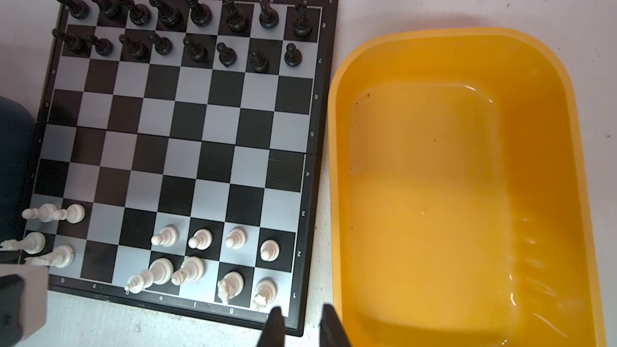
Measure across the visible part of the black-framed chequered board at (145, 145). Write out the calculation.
Real span ≈ 27.7 cm
Opposite edges: (35, 134), (320, 165)
Span in the image = sqrt((320 - 35)^2 + (165 - 134)^2) = 287 px
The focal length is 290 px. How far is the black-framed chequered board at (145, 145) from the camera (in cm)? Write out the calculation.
Depth = focal length * real span / span in the image = 290 * 27.7 / 287 = 28.0 cm
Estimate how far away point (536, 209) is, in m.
0.22
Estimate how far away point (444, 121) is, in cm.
26.3
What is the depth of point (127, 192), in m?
0.27
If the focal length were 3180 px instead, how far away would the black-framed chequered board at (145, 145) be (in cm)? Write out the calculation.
Depth = focal length * real span / span in the image = 3180 * 27.7 / 287 = 306.9 cm
